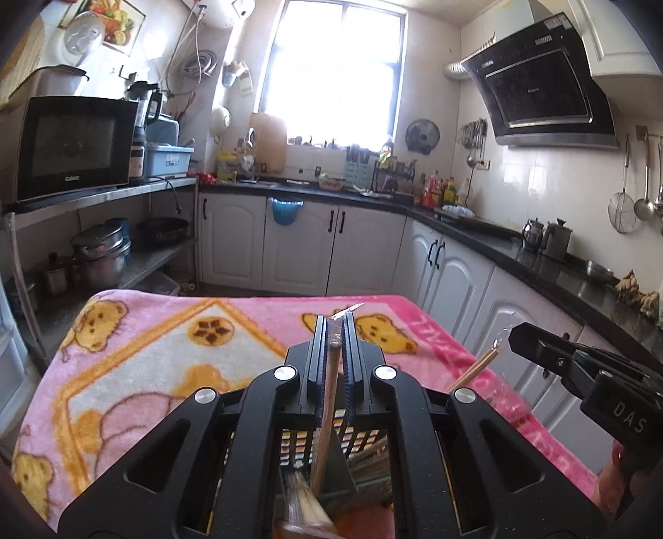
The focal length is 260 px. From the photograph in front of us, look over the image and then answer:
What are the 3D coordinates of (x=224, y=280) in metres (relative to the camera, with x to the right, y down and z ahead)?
(-0.682, 0.098, 1.541)

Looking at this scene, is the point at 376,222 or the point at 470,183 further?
the point at 470,183

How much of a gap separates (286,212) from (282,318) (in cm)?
92.2

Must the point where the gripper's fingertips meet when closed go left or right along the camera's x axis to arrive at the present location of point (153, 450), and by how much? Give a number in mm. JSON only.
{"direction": "left", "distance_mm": 46}

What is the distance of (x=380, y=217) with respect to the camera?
146.3 cm

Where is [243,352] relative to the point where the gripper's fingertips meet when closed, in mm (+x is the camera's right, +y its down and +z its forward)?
(-145, 110, 258)

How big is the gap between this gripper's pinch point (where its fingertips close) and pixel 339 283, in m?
1.474

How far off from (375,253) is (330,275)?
311mm

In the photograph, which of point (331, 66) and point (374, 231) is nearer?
point (374, 231)

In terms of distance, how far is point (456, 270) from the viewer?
0.934 m

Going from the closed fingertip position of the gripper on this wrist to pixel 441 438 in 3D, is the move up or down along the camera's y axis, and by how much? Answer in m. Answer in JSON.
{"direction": "down", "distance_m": 0.020}

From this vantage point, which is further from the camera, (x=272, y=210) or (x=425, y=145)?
(x=425, y=145)

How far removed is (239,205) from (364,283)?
35.32 inches

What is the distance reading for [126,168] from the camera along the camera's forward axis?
0.534 meters

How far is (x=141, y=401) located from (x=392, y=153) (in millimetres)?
2061

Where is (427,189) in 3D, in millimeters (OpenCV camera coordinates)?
(671, -519, 1630)

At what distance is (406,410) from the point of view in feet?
0.199

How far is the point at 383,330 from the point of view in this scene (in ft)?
1.698

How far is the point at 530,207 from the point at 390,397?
1.504 m

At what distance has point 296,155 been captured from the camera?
1.843 metres

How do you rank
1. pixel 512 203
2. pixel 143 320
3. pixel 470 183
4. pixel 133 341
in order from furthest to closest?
pixel 470 183 > pixel 512 203 > pixel 143 320 > pixel 133 341

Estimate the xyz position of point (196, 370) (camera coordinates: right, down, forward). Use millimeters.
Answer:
(-203, 159, 325)

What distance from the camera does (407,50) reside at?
1561 mm

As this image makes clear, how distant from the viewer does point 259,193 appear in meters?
1.362

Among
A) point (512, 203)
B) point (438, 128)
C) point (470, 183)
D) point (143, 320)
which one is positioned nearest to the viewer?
point (143, 320)

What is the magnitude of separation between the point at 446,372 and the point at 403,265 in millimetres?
1107

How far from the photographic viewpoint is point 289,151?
183.4 cm
